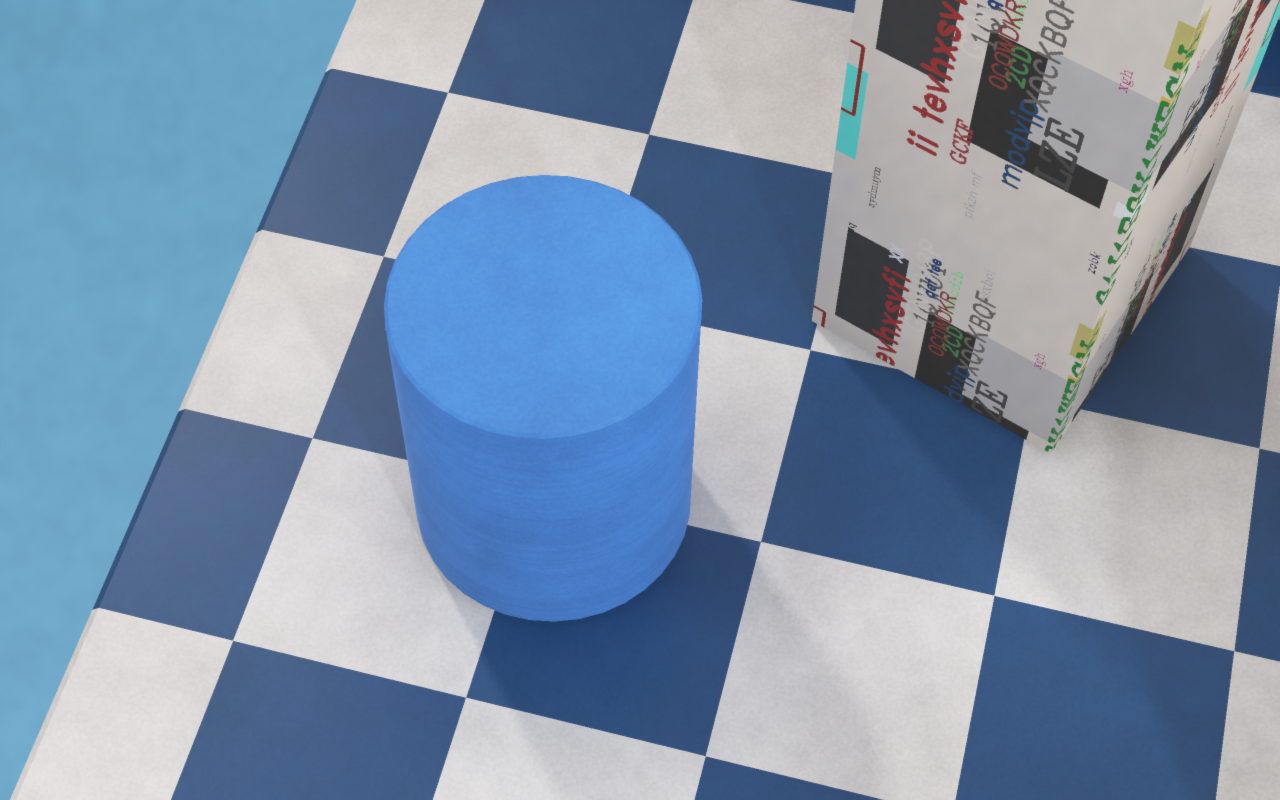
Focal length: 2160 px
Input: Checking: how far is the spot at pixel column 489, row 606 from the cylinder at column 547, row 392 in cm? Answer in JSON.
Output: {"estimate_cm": 8.0}
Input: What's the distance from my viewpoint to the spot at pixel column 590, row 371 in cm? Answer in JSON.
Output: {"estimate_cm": 41.2}
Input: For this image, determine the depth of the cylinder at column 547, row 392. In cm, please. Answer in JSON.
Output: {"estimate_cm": 41.0}
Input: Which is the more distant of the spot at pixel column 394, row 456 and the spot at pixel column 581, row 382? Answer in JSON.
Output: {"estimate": "spot at pixel column 394, row 456"}
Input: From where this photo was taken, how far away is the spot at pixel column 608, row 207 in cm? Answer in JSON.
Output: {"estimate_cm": 43.3}
